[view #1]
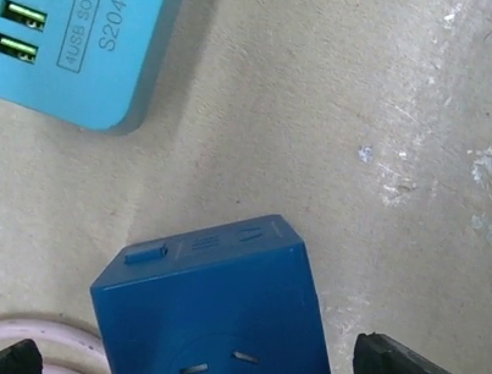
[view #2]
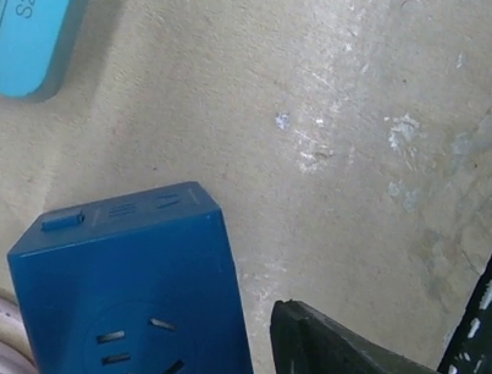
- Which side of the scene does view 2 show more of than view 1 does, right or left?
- right
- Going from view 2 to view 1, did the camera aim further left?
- yes
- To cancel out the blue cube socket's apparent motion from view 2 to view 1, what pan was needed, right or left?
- right
